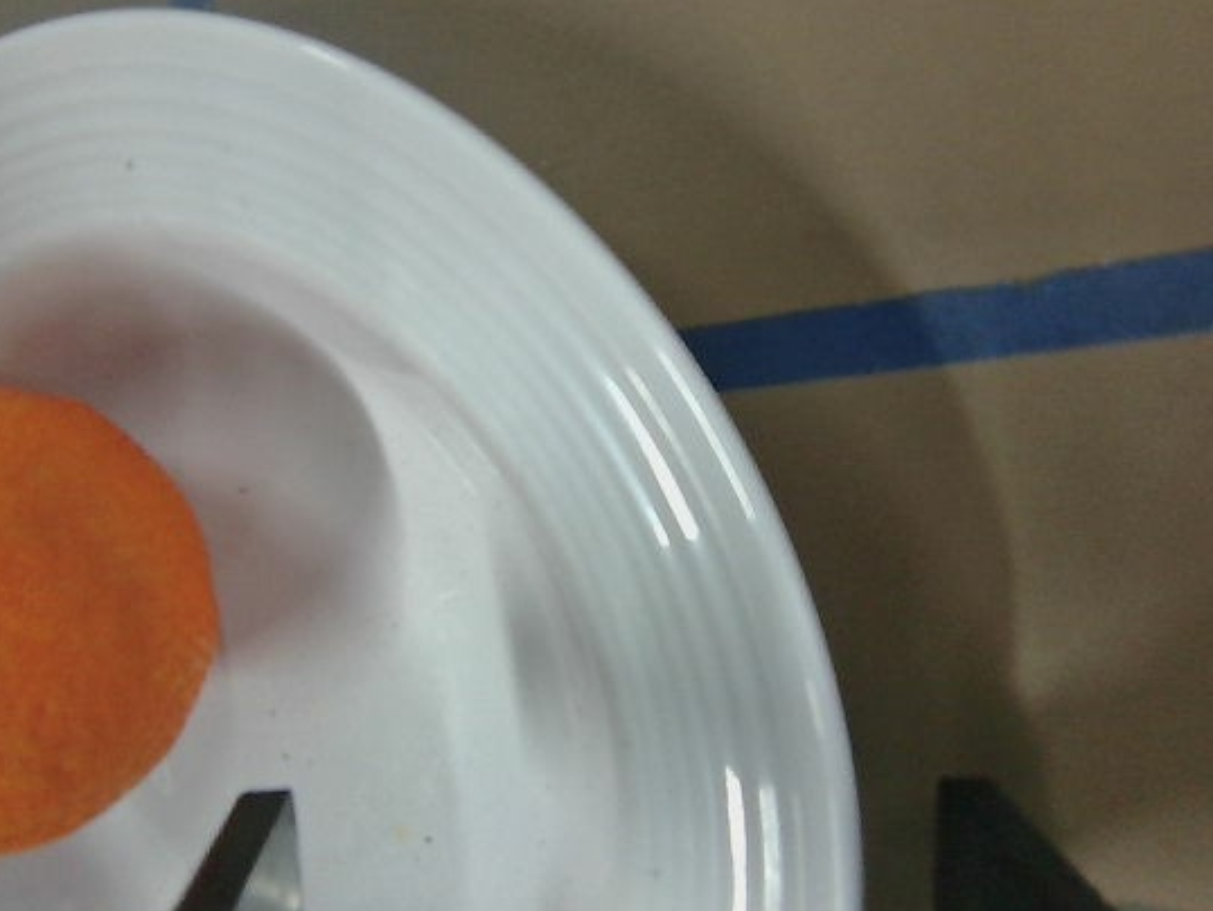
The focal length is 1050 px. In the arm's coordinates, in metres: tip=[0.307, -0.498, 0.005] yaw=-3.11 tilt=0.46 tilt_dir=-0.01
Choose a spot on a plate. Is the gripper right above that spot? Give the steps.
Plate: at (524, 664)
Spot straight below the gripper: (609, 806)
Offset right in the image ≈ -0.012 m
Offset up in the image ≈ 0.020 m
Image right, in the arm's axes = (cos(yaw), sin(yaw)) = (cos(-3.11), sin(-3.11)) = (-1.000, -0.032)
Image up, in the arm's axes = (-sin(yaw), cos(yaw)) = (0.032, -1.000)
Move = offset right × image right + offset up × image up = -0.012 × (-1.000, -0.032) + 0.020 × (0.032, -1.000) = (0.013, -0.020) m
Goal = tip + move = (0.307, -0.498) + (0.013, -0.020) = (0.320, -0.518) m
Length of the move = √(0.013² + (-0.020)²) = 0.024 m
Lined up (within 0.02 m)? 0.024 ≥ 0.02, so no
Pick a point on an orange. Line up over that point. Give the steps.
Orange: at (14, 607)
Spot straight below the gripper: (609, 806)
Offset right in the image ≈ -0.066 m
Offset up in the image ≈ 0.036 m
Image right, in the arm's axes = (cos(yaw), sin(yaw)) = (cos(-3.11), sin(-3.11)) = (-1.000, -0.032)
Image up, in the arm's axes = (-sin(yaw), cos(yaw)) = (0.032, -1.000)
Move = offset right × image right + offset up × image up = -0.066 × (-1.000, -0.032) + 0.036 × (0.032, -1.000) = (0.067, -0.034) m
Goal = tip + move = (0.307, -0.498) + (0.067, -0.034) = (0.374, -0.532) m
Length of the move = √(0.067² + (-0.034)²) = 0.075 m
Lined up to begin with (within 0.02 m)? 0.075 ≥ 0.02, so no
